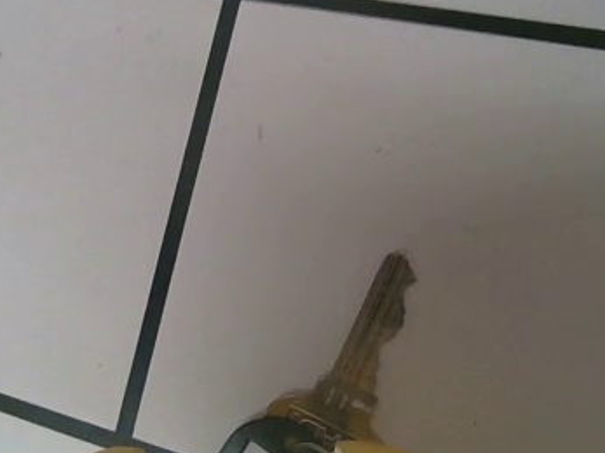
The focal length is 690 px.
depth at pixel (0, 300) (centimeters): 14.9
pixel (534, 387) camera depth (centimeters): 13.1
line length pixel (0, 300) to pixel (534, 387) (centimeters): 11.2
